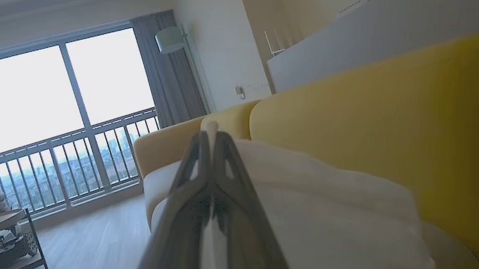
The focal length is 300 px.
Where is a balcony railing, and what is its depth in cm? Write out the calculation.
Position in the image: (48, 170)
Opposite edges: (72, 131), (91, 195)
Span in pixels = sqrt((91 - 72)**2 + (195 - 131)**2) = 67 px
Real span ~ 82.0 cm
Distance from the camera = focal length * real span / span in pixels = 300 * 82.0 / 67 = 367.2 cm
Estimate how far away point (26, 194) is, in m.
3.491
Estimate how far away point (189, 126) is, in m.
2.776
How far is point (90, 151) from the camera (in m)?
3.701
